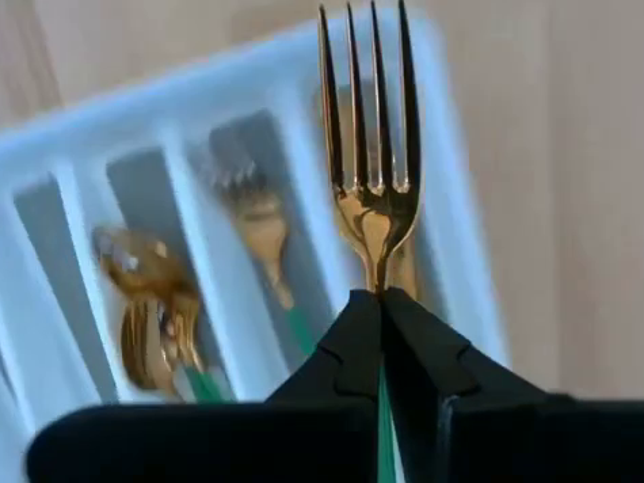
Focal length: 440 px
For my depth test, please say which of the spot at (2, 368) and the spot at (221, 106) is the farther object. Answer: spot at (2, 368)
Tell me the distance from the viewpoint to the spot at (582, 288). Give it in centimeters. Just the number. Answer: 21.5
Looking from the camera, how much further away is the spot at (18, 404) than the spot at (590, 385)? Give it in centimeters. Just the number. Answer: 5.6
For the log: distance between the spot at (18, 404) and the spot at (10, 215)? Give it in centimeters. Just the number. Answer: 12.5
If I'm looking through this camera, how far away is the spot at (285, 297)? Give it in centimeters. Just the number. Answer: 23.7
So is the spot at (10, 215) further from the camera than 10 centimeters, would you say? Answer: yes
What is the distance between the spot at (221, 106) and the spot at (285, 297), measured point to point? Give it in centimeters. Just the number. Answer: 10.1
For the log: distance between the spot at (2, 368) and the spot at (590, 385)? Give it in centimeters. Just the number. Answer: 34.5
